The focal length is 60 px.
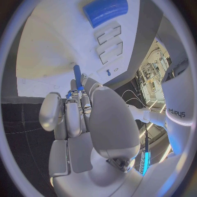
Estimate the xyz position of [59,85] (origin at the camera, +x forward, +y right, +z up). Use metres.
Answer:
(0.178, -0.139, 0.037)

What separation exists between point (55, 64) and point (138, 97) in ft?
2.870

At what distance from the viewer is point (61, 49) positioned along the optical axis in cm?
8.3

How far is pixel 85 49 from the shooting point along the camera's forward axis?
110mm

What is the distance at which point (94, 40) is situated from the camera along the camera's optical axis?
0.097 metres

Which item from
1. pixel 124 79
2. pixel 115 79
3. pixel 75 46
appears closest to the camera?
pixel 75 46

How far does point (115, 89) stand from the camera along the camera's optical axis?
2.315ft

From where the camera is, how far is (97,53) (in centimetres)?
13.3

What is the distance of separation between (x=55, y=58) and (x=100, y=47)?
105mm

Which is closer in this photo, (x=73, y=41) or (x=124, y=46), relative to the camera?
(x=73, y=41)

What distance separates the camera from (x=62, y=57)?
9.9cm

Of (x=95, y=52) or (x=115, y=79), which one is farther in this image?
(x=115, y=79)

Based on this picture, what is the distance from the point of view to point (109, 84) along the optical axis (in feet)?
1.386

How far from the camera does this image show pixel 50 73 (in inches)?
4.44

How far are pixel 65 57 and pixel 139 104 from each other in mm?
865

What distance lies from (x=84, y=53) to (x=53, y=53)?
7.1 cm

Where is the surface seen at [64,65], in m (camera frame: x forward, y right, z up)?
(0.119, -0.083, 0.068)
